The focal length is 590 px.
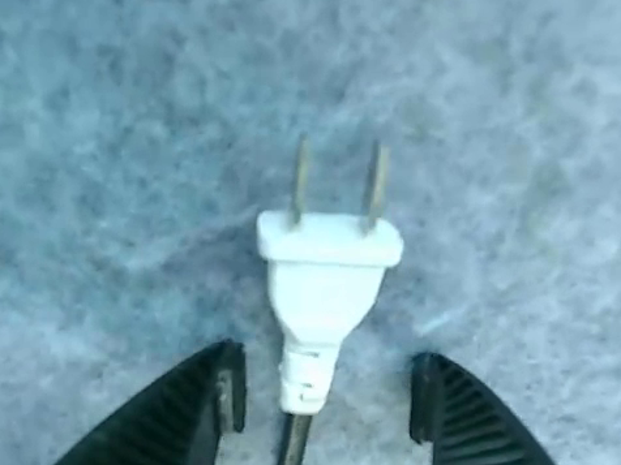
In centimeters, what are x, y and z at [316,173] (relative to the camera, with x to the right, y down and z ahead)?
(0.1, -1.0, 10.0)

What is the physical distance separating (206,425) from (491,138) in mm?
68

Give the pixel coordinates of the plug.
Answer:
(328, 263)

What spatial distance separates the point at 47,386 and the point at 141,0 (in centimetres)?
7.5

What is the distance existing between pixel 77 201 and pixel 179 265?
2.1 centimetres

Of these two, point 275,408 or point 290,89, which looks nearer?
point 290,89

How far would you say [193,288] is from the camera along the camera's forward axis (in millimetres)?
107

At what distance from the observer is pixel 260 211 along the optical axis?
0.336ft

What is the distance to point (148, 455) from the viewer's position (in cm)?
8.9

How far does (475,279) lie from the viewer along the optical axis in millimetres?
108

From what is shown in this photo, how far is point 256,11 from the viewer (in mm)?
90

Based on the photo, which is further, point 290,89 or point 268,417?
point 268,417

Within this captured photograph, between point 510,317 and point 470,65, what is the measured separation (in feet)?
0.15

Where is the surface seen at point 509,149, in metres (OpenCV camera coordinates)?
(0.033, -0.014, 0.099)

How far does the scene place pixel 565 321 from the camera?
11.2cm

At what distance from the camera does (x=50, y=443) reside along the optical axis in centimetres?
12.0

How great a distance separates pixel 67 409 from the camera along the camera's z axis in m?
0.12
